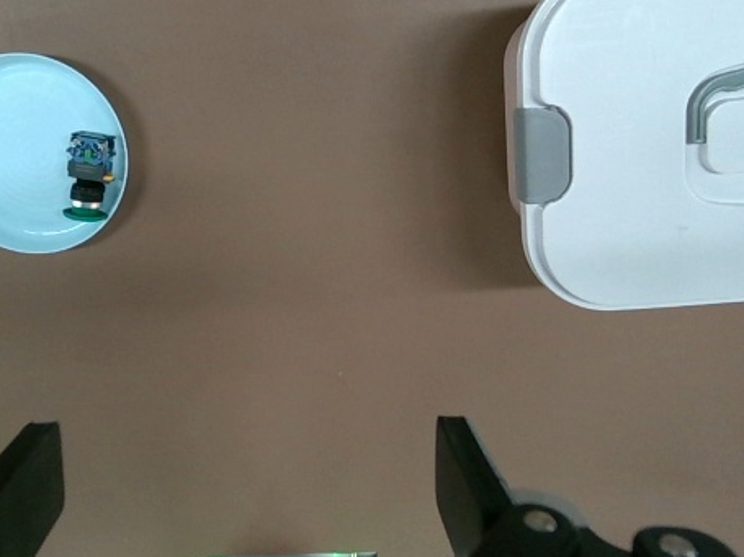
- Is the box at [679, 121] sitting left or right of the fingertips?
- Right.
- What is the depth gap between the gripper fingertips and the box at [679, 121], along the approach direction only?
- 25.5 cm.
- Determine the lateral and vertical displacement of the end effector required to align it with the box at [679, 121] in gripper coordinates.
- Right 26.2 cm, up 8.6 cm.
